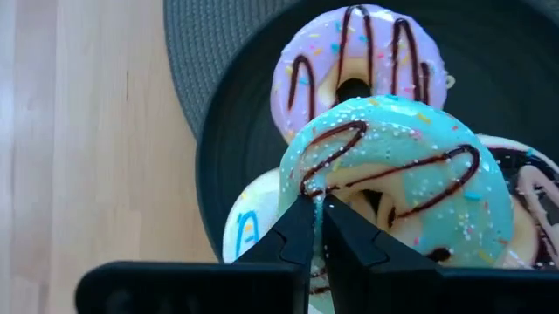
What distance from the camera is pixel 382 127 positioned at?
3.90 inches

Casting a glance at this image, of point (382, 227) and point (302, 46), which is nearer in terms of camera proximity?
point (382, 227)

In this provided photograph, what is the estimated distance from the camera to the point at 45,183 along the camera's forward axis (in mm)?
233

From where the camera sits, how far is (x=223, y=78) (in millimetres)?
161

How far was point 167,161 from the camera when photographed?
0.672 feet

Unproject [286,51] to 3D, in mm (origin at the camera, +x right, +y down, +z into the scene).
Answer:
(2, -56, 146)

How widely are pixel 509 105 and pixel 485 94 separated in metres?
0.012

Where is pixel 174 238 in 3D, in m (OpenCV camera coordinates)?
(-0.079, 0.057, 0.205)

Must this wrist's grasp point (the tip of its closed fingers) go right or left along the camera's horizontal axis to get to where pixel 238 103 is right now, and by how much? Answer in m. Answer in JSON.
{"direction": "left", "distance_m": 0.036}

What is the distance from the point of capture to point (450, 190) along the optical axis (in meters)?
0.092

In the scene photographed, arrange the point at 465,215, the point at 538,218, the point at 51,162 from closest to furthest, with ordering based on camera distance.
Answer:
the point at 465,215, the point at 538,218, the point at 51,162

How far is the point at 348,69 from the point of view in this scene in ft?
0.456

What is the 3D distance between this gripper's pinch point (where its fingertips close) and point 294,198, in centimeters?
0.7

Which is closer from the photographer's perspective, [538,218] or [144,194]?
[538,218]

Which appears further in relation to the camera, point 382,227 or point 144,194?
point 144,194

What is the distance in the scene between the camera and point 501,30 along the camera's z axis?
0.136 metres

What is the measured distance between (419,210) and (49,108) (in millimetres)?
279

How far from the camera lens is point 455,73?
0.148m

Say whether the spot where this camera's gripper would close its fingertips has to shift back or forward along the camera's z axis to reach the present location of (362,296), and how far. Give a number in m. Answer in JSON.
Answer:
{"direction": "back", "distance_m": 0.056}

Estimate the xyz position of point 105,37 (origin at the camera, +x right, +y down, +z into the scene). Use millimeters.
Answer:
(-135, -93, 214)

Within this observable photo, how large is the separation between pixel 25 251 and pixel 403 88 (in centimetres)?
31.8

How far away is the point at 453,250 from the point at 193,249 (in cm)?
16.6

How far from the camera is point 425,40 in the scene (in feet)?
0.439

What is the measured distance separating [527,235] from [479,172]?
5.5 cm

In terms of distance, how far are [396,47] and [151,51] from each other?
16.8cm

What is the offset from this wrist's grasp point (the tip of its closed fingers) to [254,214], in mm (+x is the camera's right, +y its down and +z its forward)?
(-24, 9, 35)

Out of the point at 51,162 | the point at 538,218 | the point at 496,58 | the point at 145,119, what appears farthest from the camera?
the point at 51,162
